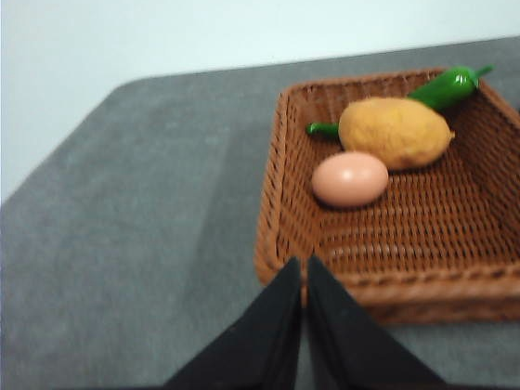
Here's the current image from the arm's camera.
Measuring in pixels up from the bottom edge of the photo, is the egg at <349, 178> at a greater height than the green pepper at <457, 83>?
no

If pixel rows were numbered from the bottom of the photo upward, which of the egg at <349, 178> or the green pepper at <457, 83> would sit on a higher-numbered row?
the green pepper

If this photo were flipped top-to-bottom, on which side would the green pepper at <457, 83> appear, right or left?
right

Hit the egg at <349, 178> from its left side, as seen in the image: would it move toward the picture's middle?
no

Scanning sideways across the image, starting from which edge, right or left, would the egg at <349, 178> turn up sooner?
right

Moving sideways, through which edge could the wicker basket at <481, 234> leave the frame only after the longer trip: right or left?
left

